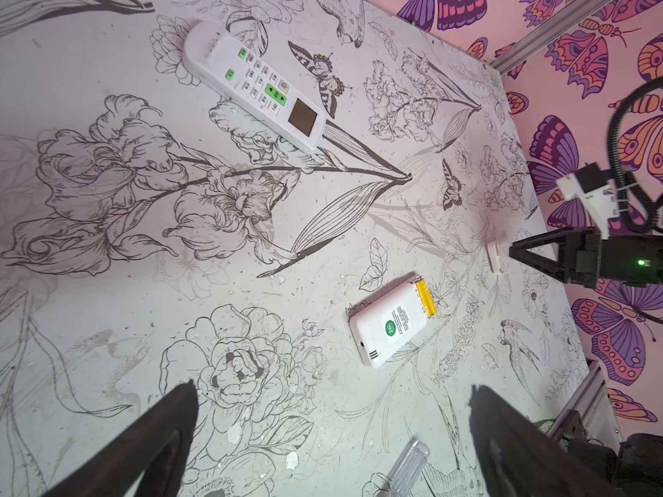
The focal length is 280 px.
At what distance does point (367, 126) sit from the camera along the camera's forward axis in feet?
1.253

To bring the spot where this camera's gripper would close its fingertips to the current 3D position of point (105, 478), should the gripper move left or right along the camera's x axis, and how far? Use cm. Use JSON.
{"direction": "left", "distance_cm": 4.7}

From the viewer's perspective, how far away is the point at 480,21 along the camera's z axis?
0.590 metres

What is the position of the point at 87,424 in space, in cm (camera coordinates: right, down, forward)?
(-15.3, 10.3, 17.7)

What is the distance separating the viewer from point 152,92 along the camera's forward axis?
0.776 feet

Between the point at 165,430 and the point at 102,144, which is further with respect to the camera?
the point at 102,144

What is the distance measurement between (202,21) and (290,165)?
0.158m

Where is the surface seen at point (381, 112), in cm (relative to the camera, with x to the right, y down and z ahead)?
(7.2, -18.6, 40.4)

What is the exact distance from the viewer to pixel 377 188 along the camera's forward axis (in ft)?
1.205

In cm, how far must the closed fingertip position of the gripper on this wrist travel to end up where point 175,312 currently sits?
16.8

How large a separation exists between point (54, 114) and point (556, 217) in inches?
35.79

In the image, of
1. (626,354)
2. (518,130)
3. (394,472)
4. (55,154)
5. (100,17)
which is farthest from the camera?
(518,130)

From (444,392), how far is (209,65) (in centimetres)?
43.0

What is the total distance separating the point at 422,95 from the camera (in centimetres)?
47.7

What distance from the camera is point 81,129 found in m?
0.204

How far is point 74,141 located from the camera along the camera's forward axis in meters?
0.201

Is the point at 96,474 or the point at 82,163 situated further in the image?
the point at 82,163

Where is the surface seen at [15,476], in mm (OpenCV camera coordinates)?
(-176, 119, 157)

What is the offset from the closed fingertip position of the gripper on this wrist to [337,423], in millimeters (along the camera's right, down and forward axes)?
(7, 107, 176)

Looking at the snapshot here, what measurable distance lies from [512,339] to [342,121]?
0.435 m

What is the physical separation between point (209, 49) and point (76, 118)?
0.123 meters

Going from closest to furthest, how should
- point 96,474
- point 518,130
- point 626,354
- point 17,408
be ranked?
point 96,474
point 17,408
point 626,354
point 518,130

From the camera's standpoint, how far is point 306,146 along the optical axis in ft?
0.981

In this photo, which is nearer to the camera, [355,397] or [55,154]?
[55,154]

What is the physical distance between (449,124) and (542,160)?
373mm

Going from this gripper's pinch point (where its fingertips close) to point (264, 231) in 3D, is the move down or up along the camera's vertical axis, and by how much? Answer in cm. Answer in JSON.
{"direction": "up", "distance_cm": 6.5}

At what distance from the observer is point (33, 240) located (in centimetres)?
17.9
